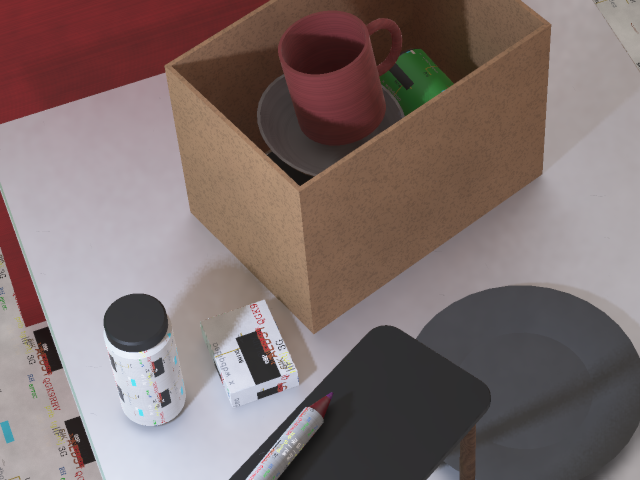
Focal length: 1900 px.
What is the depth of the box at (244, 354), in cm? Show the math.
Actual size ≈ 6.8 cm
Edges: (216, 367), (282, 339)
Apparent size = √((282 - 216)² + (367 - 339)²) = 72 px
Distance = focal length × actual size / apparent size = 1900 × 6.8 / 72 = 179.4 cm
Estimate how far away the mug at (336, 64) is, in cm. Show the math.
Actual size ≈ 12.5 cm
Edges: (324, 144), (345, 12)
Apparent size = √((345 - 324)² + (144 - 12)²) = 134 px
Distance = focal length × actual size / apparent size = 1900 × 12.5 / 134 = 177.2 cm
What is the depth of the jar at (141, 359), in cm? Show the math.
Actual size ≈ 5.9 cm
Edges: (112, 367), (176, 351)
Apparent size = √((176 - 112)² + (367 - 351)²) = 66 px
Distance = focal length × actual size / apparent size = 1900 × 5.9 / 66 = 169.8 cm
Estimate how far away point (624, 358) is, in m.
1.784
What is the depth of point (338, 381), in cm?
152.7
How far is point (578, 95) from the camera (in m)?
2.002
